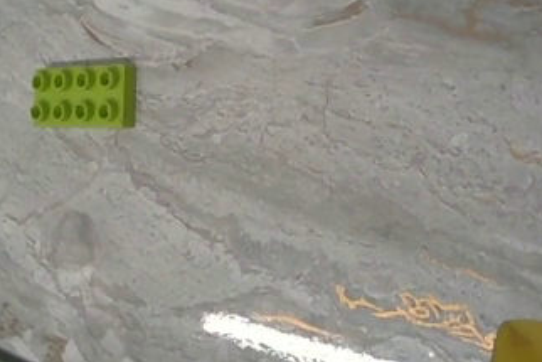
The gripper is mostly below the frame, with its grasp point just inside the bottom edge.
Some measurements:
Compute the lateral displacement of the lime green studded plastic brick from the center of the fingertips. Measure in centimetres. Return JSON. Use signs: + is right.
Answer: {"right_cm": -6.3}
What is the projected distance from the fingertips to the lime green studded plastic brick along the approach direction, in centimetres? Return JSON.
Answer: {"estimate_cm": 23.5}
